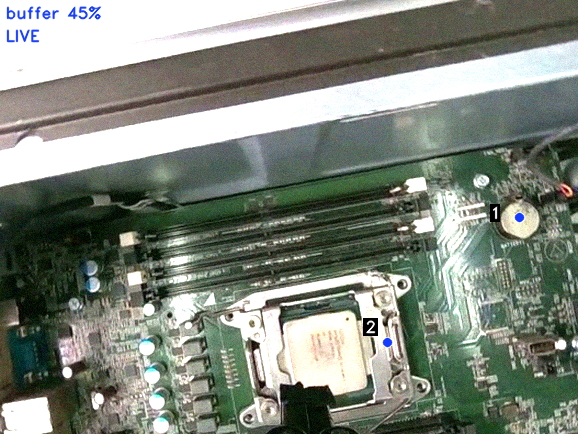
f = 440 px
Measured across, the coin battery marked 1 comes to 23 mm.
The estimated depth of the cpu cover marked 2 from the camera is 225 mm.
